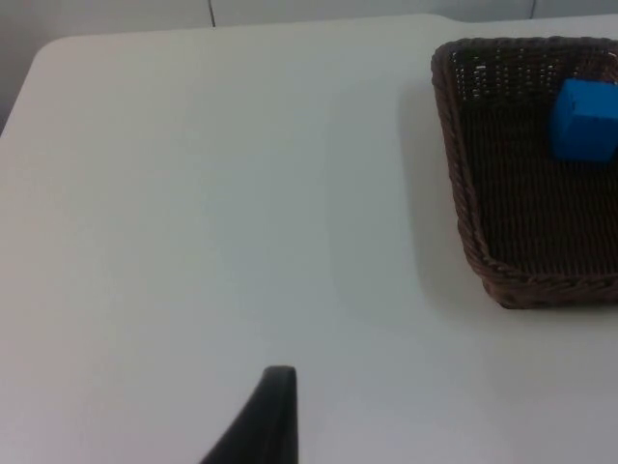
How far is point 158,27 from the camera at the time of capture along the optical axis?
0.735 metres

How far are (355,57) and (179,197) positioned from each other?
11.01 inches

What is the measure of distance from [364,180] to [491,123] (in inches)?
5.60

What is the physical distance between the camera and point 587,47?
0.569 metres

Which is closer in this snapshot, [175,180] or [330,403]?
[330,403]

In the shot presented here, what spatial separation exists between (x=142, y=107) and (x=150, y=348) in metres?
0.301

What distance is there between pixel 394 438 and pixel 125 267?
0.261m

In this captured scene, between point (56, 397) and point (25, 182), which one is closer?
point (56, 397)

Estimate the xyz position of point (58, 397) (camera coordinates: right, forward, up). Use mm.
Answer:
(-183, 429, -111)

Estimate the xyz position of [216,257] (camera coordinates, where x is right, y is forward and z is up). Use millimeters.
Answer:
(-82, 507, -13)

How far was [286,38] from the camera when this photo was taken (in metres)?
0.720

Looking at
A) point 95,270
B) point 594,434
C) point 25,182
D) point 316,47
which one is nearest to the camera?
point 594,434

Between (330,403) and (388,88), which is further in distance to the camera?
(388,88)

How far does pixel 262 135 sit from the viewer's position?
606 millimetres

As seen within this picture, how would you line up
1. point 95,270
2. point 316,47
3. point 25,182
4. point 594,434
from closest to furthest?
point 594,434
point 95,270
point 25,182
point 316,47

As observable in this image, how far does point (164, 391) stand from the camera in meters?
0.429

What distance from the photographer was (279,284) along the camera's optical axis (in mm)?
486

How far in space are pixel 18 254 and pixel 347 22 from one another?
18.28 inches

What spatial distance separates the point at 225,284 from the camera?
488 millimetres

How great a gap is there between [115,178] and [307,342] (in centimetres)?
26.1

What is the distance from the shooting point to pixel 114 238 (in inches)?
20.62

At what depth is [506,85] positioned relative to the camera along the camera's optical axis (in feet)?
1.934

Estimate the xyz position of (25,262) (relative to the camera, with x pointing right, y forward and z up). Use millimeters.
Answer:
(-245, 510, -17)
